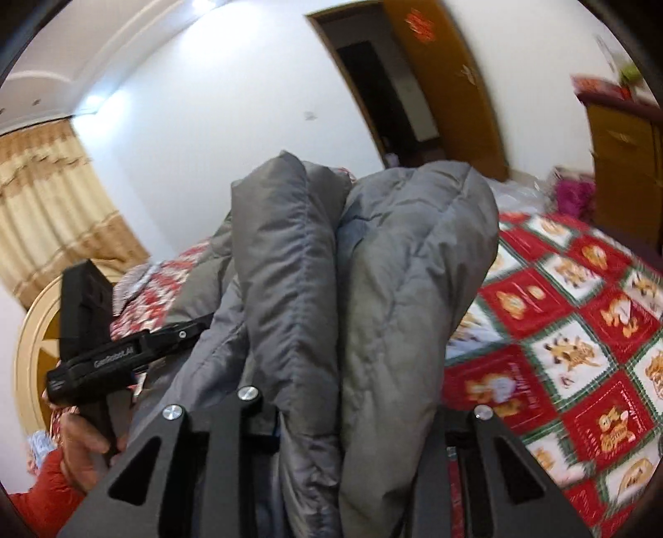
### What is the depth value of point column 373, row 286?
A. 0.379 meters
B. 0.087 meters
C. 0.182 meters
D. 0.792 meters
B

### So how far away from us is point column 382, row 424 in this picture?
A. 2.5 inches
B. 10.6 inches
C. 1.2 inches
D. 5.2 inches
A

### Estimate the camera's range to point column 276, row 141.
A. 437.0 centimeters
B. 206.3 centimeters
B

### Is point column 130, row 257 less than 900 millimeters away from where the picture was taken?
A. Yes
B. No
B

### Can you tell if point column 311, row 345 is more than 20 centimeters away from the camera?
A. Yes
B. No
B

